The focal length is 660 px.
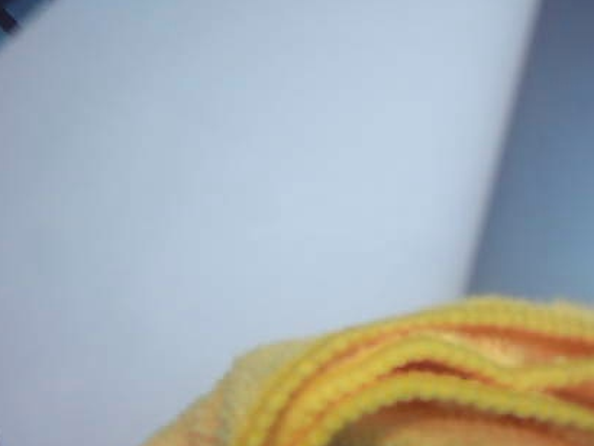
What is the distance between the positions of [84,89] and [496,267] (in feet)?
1.485

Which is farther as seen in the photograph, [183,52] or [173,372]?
[183,52]

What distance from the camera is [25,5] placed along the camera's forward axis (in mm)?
2666

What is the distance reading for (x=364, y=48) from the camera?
0.438 m

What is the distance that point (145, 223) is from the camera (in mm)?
444

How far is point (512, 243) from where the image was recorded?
27.9cm

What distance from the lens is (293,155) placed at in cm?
41.1

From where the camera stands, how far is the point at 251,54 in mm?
501

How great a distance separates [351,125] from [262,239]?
89 millimetres

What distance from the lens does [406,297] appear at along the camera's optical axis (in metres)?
0.312

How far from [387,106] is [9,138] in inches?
15.39

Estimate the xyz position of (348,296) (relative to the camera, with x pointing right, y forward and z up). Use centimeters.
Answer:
(2.6, 33.0, -3.7)

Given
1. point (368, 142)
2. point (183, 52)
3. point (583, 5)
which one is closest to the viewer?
point (583, 5)

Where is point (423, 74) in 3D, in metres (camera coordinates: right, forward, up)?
(0.077, 0.394, 0.090)

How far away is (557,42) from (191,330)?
0.246 meters

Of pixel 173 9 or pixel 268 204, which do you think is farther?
pixel 173 9

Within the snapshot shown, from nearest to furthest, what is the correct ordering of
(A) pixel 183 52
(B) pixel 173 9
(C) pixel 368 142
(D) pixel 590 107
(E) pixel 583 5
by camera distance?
(D) pixel 590 107, (E) pixel 583 5, (C) pixel 368 142, (A) pixel 183 52, (B) pixel 173 9

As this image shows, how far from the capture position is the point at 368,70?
16.62 inches

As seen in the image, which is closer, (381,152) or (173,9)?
(381,152)

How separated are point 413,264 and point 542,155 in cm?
7.9

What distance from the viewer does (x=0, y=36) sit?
266.9 cm

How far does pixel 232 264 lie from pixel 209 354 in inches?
2.16

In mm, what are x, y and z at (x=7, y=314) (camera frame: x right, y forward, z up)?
(-196, 459, -62)
